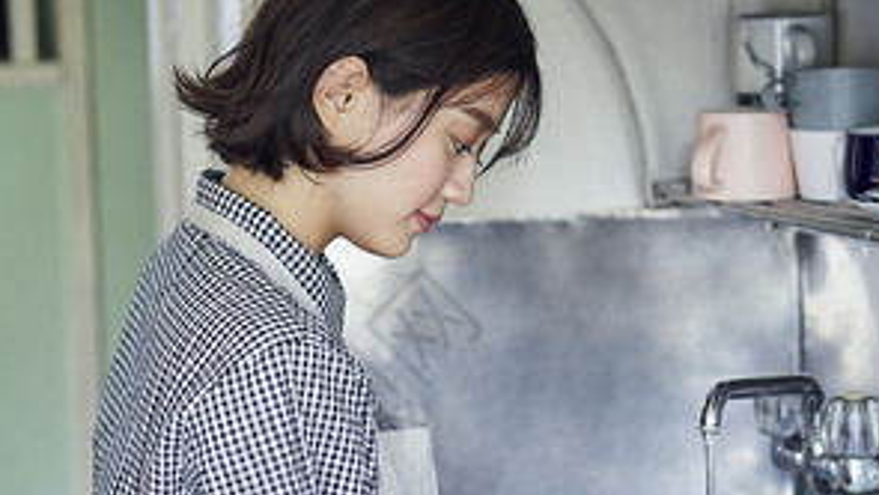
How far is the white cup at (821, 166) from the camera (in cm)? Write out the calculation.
Opposite edges: (817, 130), (817, 201)
Actual size ≈ 7.2 cm
Size in pixels = 201 - 130 = 71 px
Focal length ≈ 3100 px
Distance = focal length * actual size / size in pixels = 3100 * 7.2 / 71 = 314.4 cm
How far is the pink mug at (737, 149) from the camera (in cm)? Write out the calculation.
Opposite edges: (690, 159), (793, 159)
Actual size ≈ 10.6 cm
Size in pixels = 793 - 690 = 103 px
Distance = focal length * actual size / size in pixels = 3100 * 10.6 / 103 = 319.0 cm
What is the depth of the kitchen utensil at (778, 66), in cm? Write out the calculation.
Opposite edges: (784, 12), (784, 108)
Actual size ≈ 10.0 cm
Size in pixels = 108 - 12 = 96 px
Distance = focal length * actual size / size in pixels = 3100 * 10.0 / 96 = 322.9 cm
